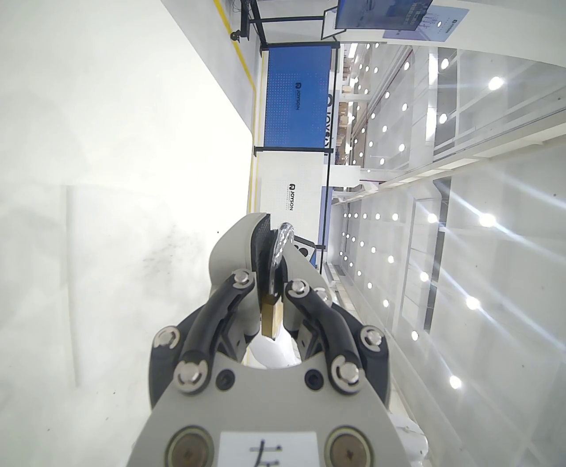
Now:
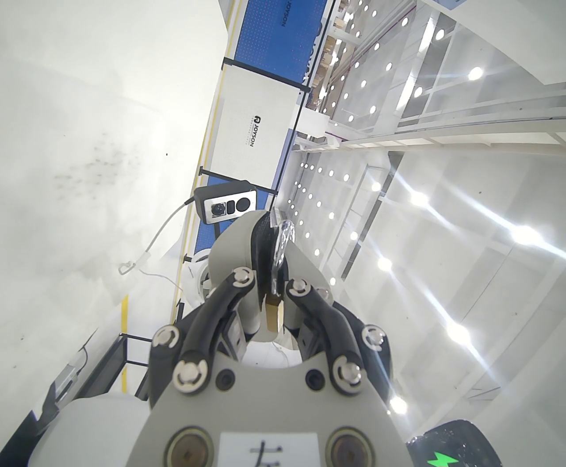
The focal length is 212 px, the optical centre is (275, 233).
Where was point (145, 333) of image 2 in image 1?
hidden
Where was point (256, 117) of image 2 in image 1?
[291, 185]
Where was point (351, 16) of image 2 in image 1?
[355, 79]
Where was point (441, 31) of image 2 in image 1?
[445, 60]
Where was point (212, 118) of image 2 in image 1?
[254, 195]
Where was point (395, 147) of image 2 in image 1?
[438, 175]
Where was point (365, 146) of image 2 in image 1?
[406, 181]
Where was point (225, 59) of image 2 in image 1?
[256, 148]
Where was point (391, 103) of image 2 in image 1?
[419, 136]
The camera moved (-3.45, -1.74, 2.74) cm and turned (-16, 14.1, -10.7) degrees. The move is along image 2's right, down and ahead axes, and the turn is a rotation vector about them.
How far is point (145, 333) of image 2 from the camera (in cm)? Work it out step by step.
Same point in image 1: hidden, so can't triangulate
Estimated depth ≈ 263.1 cm
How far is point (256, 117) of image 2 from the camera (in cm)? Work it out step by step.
Same point in image 1: (291, 185)
Lens distortion: small
With the camera's turn undone = (291, 185) rotated by (16, -14.1, 10.7) degrees = (253, 115)
Disparity in x = 253 − 256 = -3 px, too small to triangulate
Estimated depth ≈ 257.6 cm
